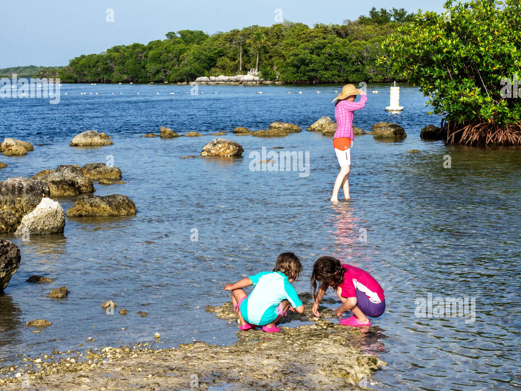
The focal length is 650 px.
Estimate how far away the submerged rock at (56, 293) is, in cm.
1095.3
